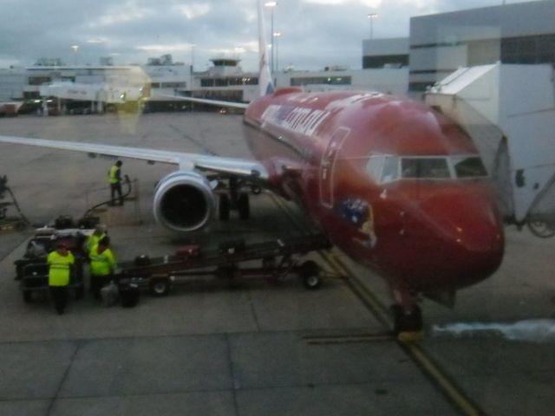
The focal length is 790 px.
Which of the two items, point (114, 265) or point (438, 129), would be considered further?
point (114, 265)

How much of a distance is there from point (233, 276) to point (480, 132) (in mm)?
5486

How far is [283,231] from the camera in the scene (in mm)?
17875

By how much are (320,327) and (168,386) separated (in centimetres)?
286

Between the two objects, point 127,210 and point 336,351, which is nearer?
point 336,351

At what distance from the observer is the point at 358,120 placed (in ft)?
34.3

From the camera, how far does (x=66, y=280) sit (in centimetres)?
1162

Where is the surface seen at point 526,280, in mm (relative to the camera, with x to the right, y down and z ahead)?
(4008, 1164, 12641)

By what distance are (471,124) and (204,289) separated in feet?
18.5

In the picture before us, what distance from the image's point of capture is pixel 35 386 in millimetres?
8492

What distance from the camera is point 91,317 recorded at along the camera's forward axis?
1134cm

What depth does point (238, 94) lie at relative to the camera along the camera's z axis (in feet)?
123

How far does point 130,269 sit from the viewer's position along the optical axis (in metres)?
12.8

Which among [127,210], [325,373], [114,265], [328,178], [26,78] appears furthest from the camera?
[26,78]

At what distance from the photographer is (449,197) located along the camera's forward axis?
838cm

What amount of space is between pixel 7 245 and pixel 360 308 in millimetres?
9097

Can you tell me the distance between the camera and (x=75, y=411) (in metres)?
7.77

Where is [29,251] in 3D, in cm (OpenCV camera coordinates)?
(-427, 75, 1352)

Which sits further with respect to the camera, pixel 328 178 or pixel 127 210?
pixel 127 210

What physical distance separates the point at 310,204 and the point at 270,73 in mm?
15543

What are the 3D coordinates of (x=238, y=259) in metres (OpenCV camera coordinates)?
(-0.63, 0.85, 12.90)

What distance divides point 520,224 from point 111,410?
16.9 ft

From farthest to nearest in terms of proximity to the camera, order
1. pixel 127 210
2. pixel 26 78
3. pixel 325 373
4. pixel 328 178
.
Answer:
1. pixel 26 78
2. pixel 127 210
3. pixel 328 178
4. pixel 325 373
